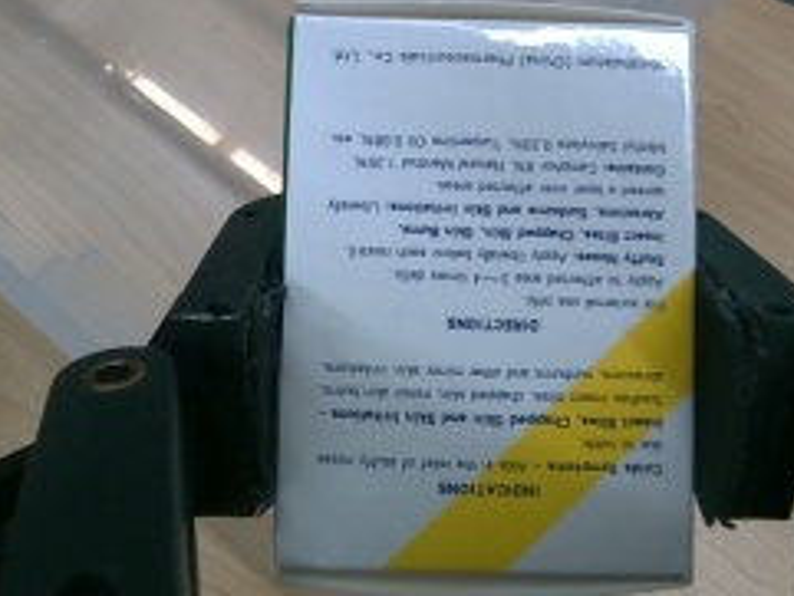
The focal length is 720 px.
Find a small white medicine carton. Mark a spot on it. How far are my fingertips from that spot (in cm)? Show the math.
Where the fingertips would meet: pixel (457, 242), depth ≈ 11.2 cm
Small white medicine carton: pixel (485, 363), depth ≈ 8.1 cm
Ahead = object depth - fingertip depth = 8.1 - 11.2 = -3.1 cm
Right of the fingertips ≈ 0.1 cm
Down from the fingertips ≈ 1.2 cm
Straight-line distance = sqrt(ahead^2 + right^2 + down^2) = sqrt((-3.1)^2 + 0.1^2 + 1.2^2) = 3.3 cm
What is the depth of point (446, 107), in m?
0.084
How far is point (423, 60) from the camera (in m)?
0.084
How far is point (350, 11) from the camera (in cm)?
8.5
